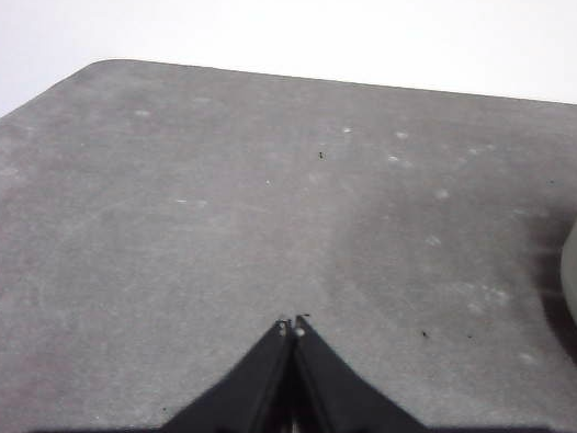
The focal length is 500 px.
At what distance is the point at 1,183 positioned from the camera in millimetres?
416

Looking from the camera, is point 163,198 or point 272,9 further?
point 272,9

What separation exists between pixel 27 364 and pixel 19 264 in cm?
9.2

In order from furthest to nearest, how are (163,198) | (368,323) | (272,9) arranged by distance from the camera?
(272,9) > (163,198) > (368,323)

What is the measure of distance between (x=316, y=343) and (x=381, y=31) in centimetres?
68.5

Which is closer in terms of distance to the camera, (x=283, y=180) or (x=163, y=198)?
(x=163, y=198)

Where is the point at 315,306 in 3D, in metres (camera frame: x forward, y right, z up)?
(0.316, 0.017, -0.058)

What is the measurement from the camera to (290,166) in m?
0.49

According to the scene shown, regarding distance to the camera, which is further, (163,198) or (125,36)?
(125,36)

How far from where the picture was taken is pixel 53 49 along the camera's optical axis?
744mm

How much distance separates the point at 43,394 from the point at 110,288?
0.269 feet

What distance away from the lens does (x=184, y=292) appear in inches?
12.49

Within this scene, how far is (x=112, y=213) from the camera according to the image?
0.39m

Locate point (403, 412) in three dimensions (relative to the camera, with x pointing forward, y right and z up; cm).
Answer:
(8.1, 1.9, -3.2)

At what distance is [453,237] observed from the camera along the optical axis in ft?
1.31

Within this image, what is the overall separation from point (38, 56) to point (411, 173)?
0.58 m

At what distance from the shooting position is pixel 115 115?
0.57 metres

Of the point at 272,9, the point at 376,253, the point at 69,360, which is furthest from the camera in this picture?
the point at 272,9

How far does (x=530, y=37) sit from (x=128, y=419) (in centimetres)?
71.7

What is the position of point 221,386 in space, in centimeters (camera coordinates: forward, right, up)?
(9.1, -1.2, -3.1)

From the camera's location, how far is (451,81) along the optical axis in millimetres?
749

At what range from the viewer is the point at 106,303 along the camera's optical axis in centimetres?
30.4

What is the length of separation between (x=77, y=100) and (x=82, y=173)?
20.2 cm
